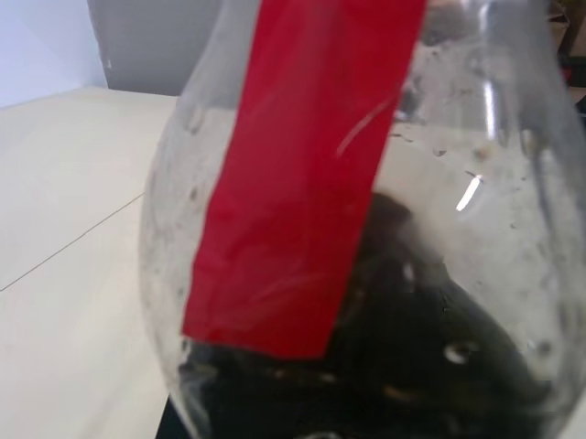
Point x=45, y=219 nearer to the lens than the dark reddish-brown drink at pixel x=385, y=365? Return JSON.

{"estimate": false}

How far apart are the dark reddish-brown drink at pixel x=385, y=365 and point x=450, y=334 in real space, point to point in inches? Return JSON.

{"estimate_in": 0.9}

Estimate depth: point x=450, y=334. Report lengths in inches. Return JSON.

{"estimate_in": 3.6}

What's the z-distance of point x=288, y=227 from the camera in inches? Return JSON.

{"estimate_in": 4.1}

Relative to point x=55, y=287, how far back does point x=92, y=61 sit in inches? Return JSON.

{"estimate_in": 19.7}

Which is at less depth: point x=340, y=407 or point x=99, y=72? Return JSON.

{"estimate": "point x=340, y=407"}

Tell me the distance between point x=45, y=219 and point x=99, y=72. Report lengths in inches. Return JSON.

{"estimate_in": 23.1}

